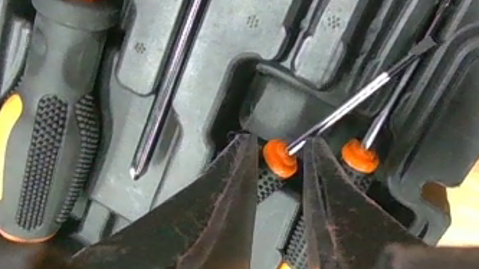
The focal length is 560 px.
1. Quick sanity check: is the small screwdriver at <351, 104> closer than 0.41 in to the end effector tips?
No
